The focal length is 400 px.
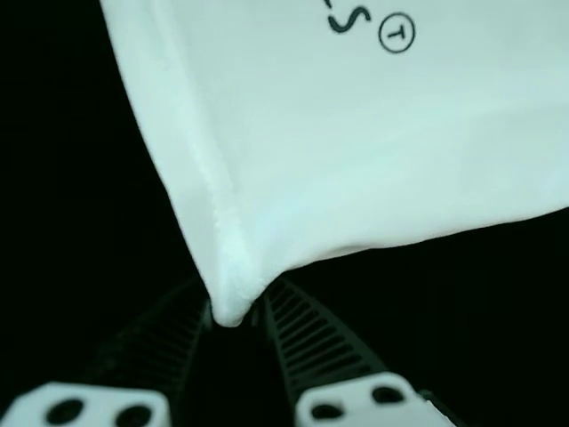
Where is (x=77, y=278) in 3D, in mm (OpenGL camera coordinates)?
(-79, -29, -164)

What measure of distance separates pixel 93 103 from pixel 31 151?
1.18 inches

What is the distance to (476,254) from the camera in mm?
159

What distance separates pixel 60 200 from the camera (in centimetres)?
15.1

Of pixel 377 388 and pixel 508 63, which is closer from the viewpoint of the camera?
pixel 377 388

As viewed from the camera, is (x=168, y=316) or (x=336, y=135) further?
(x=336, y=135)

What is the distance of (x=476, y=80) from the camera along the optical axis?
0.472 feet

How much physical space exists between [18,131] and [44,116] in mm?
11

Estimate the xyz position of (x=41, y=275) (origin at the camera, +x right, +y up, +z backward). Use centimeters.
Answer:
(-9.4, -2.7, -16.3)

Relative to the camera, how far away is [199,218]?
0.133 metres

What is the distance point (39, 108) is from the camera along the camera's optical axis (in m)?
0.138

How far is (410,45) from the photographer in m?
0.140

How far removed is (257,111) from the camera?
136mm

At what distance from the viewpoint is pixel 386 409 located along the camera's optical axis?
0.241ft

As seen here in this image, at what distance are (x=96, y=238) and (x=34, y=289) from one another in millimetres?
37

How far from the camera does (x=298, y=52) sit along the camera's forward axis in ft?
0.445

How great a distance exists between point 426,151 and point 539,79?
0.048 m

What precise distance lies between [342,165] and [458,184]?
43 mm

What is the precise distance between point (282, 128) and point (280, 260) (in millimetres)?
45

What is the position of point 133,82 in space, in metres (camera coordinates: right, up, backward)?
(-0.044, 0.039, -0.126)

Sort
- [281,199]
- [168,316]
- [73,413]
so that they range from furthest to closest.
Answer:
[281,199]
[168,316]
[73,413]

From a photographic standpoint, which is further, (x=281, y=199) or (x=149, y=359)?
(x=281, y=199)

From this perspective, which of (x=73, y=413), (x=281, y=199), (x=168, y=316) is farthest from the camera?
(x=281, y=199)
